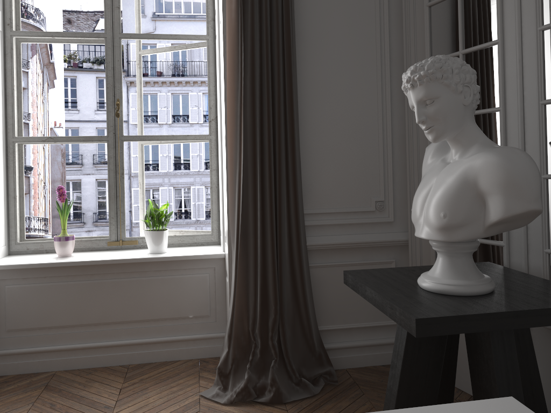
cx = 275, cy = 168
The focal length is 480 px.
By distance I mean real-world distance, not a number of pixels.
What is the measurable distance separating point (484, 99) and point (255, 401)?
1.98 m

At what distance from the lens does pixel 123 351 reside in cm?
306

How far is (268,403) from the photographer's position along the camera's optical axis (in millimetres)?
2507

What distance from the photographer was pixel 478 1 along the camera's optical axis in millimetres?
2452

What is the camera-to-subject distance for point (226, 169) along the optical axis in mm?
2846

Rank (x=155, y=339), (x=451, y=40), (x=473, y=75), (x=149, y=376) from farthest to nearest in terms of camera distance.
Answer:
(x=155, y=339), (x=149, y=376), (x=451, y=40), (x=473, y=75)

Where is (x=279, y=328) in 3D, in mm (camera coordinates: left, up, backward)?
(-23, -913, -2705)

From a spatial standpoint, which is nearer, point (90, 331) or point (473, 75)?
point (473, 75)

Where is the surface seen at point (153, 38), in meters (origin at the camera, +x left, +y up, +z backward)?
(0.88, 0.93, -3.43)

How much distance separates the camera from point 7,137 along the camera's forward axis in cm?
328

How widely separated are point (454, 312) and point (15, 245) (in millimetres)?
2921

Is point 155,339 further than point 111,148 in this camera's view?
No

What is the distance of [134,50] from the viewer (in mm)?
6200

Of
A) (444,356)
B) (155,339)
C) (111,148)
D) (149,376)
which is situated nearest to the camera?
(444,356)

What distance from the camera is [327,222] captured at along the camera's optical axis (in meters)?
2.94

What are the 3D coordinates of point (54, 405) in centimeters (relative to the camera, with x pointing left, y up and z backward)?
(119, -127, -255)

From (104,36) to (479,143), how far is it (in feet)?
8.75

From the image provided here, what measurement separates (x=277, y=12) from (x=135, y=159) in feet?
13.0

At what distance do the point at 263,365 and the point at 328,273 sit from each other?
665 millimetres

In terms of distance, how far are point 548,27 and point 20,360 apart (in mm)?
3442

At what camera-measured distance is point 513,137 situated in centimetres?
228

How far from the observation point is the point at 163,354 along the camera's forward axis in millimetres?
3101
